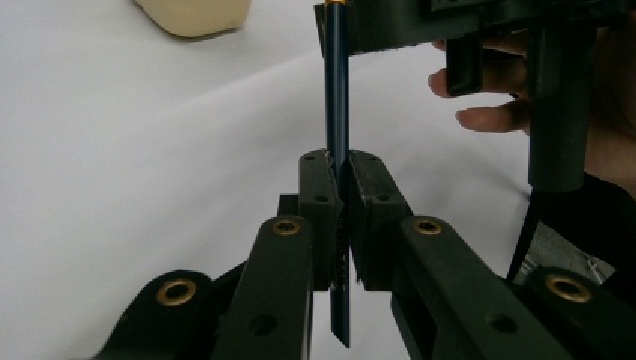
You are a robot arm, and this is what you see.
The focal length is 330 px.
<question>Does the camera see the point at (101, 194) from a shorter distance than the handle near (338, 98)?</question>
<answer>no</answer>
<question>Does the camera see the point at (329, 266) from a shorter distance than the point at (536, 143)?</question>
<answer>yes</answer>
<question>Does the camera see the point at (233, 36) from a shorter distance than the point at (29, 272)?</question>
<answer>no</answer>
